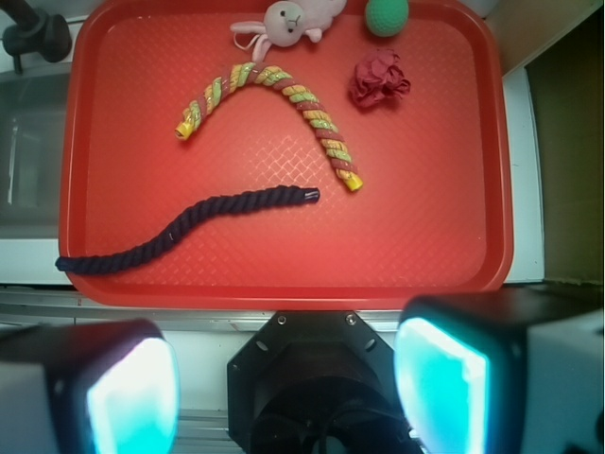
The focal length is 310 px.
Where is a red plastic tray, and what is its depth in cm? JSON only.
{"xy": [425, 229], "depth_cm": 28.7}
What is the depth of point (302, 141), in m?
0.290
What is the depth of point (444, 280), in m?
0.284
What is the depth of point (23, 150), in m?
0.288
